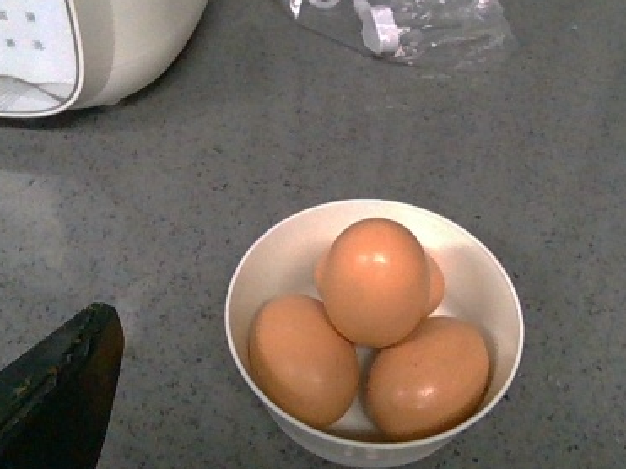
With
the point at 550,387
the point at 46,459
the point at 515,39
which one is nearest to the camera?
the point at 46,459

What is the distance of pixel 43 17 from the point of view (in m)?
0.34

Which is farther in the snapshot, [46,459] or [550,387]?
[550,387]

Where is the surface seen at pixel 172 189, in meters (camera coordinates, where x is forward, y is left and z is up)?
(0.380, 0.079, 0.026)

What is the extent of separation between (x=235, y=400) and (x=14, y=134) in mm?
229

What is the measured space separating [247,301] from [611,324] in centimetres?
17.6

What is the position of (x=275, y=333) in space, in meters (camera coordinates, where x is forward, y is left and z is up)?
(0.271, 0.015, -0.039)

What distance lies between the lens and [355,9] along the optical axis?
48.7cm

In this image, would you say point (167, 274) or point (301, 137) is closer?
point (167, 274)

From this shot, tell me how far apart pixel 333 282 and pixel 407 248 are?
3.1cm

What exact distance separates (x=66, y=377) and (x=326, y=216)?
0.23m

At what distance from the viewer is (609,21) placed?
1.722 feet

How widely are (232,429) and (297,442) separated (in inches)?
1.19

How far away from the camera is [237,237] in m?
0.36

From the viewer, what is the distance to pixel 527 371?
0.31m

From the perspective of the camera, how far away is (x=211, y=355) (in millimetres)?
309

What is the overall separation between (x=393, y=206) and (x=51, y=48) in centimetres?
19.8

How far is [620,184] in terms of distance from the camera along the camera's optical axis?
39.0 cm

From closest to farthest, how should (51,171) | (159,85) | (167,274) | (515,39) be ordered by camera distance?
1. (167,274)
2. (51,171)
3. (159,85)
4. (515,39)

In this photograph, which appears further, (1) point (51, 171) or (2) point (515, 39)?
(2) point (515, 39)

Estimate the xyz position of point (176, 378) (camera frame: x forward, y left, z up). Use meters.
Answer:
(0.301, 0.059, -0.062)

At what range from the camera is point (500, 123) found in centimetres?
42.7

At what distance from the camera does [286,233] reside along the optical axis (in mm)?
300
